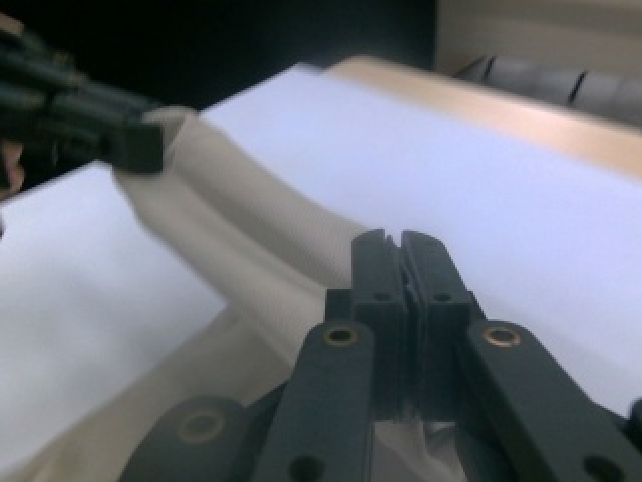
The camera sees pixel (426, 386) at a depth of 8 centimetres.
The estimated depth of pixel (303, 135) from the camera is 45 centimetres.
Along the camera's viewing axis, pixel (19, 229) is 42 centimetres out.
Of pixel (450, 328) and pixel (608, 235), the camera is farther from pixel (608, 235).
Measured from the camera, pixel (550, 225) is 29 centimetres away.
The real-world distance between pixel (608, 235) and pixel (550, 225) is approximately 4 centimetres.
